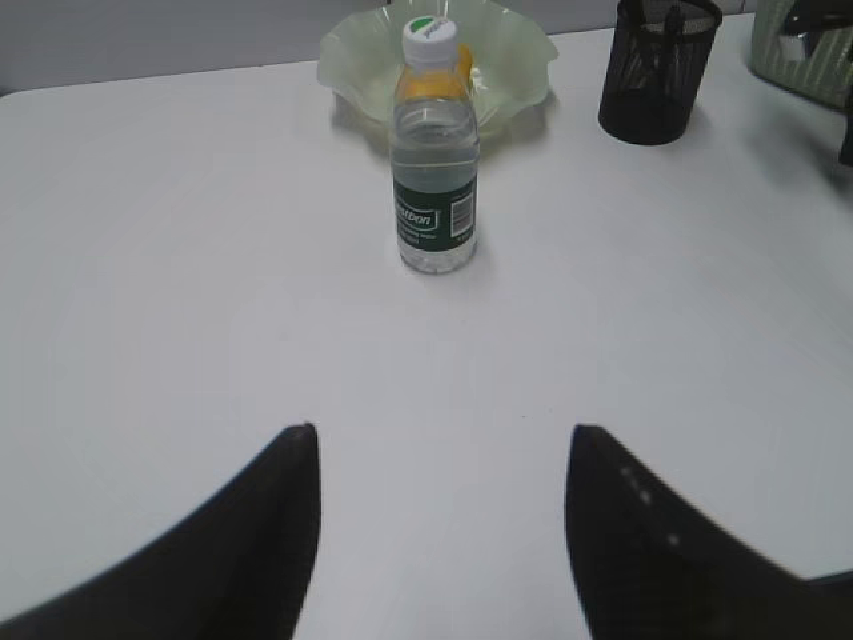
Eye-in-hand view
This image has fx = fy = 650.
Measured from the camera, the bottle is 395 millimeters away.
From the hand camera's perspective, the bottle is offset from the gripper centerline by 25 millimeters up.
